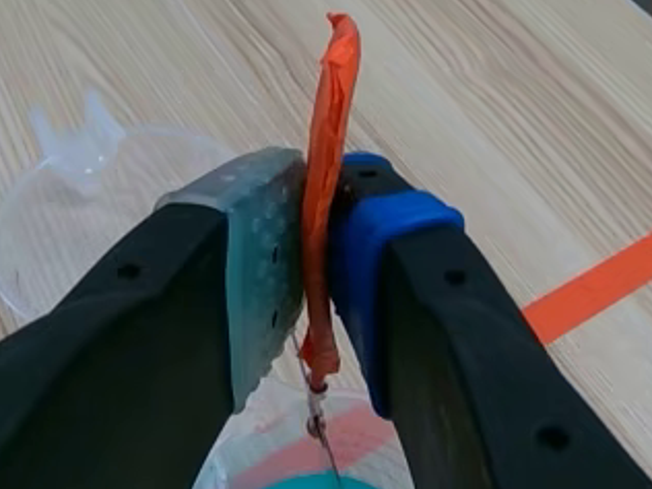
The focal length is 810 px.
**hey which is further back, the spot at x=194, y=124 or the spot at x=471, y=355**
The spot at x=194, y=124.

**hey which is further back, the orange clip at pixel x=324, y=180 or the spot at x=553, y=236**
The spot at x=553, y=236.

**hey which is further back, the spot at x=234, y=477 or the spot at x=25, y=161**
The spot at x=25, y=161.

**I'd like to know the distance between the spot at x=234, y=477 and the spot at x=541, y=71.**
11.0 inches.

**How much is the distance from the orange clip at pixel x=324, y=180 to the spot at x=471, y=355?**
1.9 inches.

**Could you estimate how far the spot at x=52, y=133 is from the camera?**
16.9 inches.

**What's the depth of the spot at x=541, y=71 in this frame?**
17.9 inches.

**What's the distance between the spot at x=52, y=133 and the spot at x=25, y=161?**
0.8 inches.

